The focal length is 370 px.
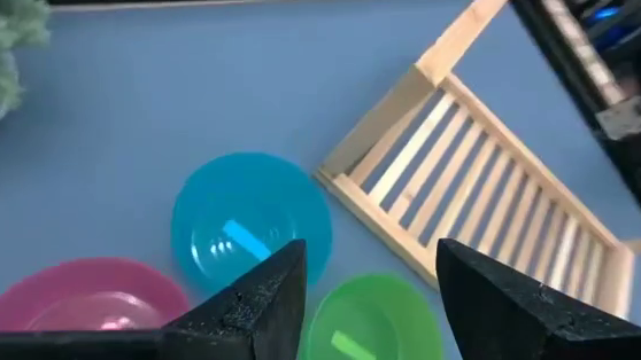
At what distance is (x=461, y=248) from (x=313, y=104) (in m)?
0.30

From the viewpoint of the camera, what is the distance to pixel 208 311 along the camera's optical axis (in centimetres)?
6.4

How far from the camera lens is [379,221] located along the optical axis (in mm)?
344

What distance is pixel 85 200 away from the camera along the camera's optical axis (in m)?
0.28

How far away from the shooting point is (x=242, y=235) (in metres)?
0.30

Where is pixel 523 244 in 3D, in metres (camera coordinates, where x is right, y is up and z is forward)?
(0.238, -0.076, 0.421)

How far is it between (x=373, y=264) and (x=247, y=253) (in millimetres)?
115

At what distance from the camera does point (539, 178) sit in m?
0.47

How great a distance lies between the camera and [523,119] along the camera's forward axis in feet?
1.70

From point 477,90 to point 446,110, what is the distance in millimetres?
92

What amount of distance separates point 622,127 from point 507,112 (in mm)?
227

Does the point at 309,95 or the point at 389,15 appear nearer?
the point at 309,95

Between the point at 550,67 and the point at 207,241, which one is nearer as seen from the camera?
the point at 207,241

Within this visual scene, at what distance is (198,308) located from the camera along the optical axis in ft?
0.21

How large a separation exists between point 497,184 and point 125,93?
40.7 centimetres

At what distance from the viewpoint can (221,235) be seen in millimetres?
298

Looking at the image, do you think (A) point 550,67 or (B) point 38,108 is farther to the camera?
(A) point 550,67

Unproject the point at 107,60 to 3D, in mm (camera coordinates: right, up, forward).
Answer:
(-177, 100, 320)

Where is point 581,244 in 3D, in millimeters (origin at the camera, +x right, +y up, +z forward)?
(340, -84, 461)

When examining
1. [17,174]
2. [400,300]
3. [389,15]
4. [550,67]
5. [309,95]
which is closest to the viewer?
[17,174]

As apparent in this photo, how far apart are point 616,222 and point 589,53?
33.2 centimetres

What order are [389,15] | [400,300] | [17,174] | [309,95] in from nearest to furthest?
[17,174] < [400,300] < [309,95] < [389,15]

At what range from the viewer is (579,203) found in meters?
0.48
